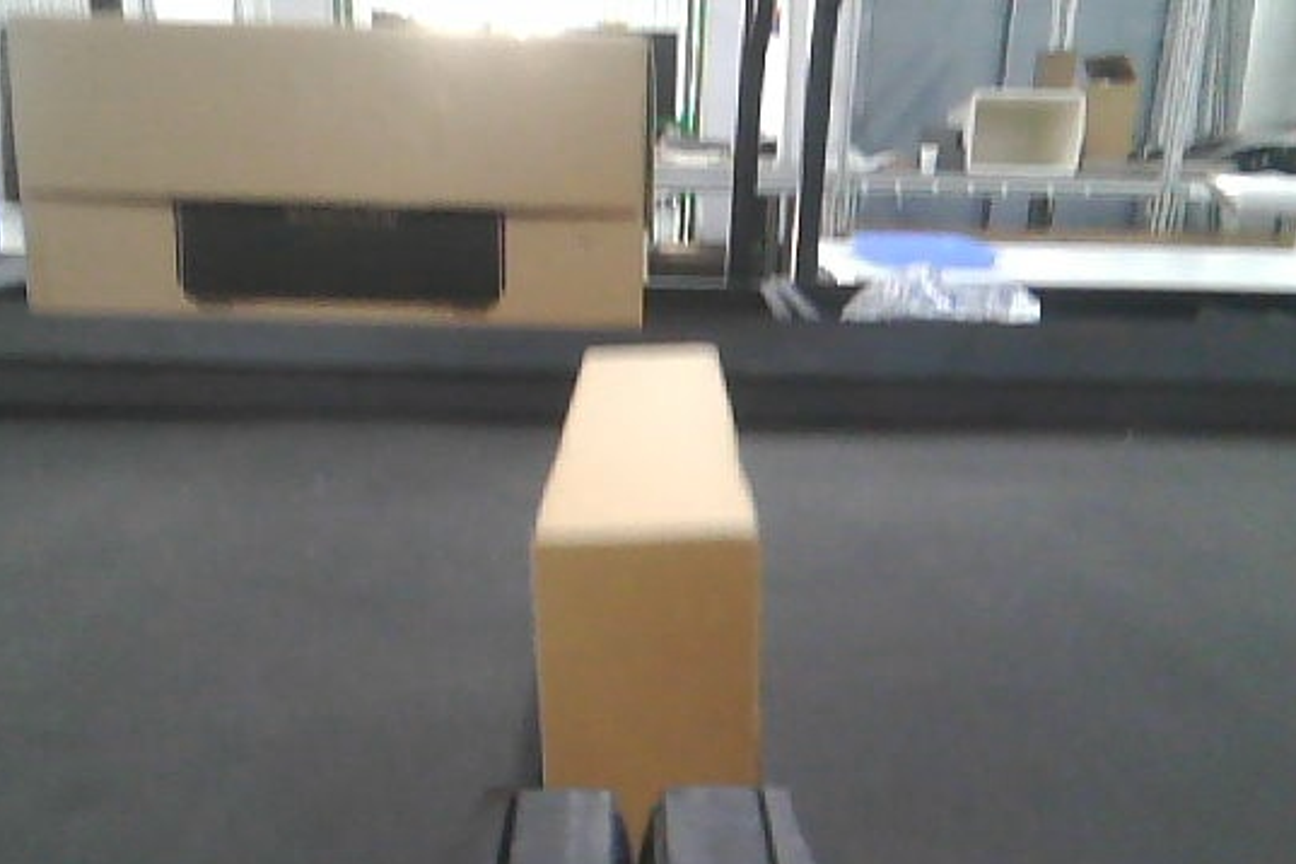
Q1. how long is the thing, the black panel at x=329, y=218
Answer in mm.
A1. approximately 251 mm

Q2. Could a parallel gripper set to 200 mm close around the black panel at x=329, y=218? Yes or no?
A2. yes

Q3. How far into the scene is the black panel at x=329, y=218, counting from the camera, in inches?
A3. approximately 36.2 in

